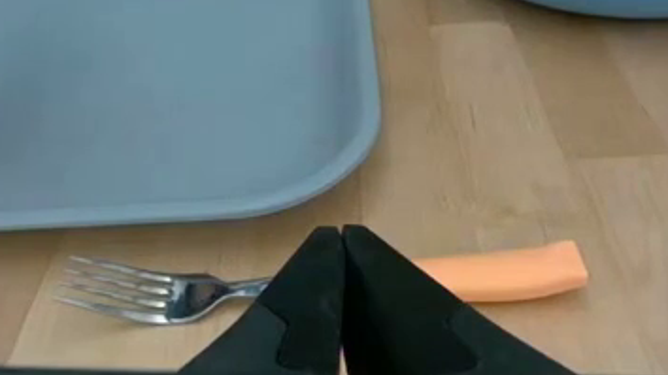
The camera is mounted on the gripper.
The surface at (x=463, y=104) is at a depth of 12.7 in.
The real-world distance between the surface at (x=223, y=6) and the surface at (x=421, y=289) is approximately 14.9 in.
Given the surface at (x=70, y=93) and the surface at (x=493, y=129), the farther one from the lens is the surface at (x=70, y=93).
The surface at (x=663, y=202) lies at roughly 10.4 in from the camera.
Of the two, the surface at (x=419, y=259) and the surface at (x=223, y=6), the one nearest the camera is the surface at (x=419, y=259).
In the real scene, the surface at (x=663, y=202) and the surface at (x=463, y=104) are separated by 4.0 in, point to point.
